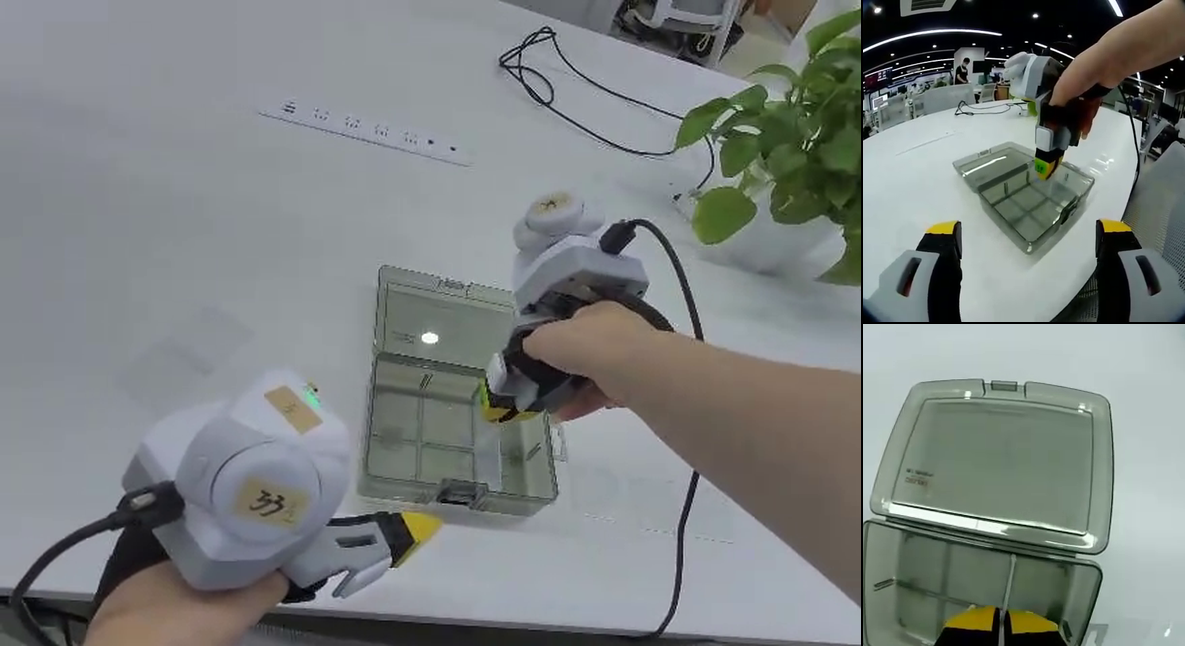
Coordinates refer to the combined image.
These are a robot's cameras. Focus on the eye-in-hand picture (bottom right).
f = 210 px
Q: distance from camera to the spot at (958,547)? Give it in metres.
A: 0.149 metres
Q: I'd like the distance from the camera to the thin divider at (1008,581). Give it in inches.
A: 5.6 inches
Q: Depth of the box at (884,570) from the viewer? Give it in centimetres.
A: 12.9 centimetres
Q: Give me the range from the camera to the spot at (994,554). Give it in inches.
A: 5.8 inches
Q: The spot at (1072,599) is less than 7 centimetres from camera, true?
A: No
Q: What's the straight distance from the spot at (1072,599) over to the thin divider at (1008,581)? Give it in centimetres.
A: 5.3 centimetres
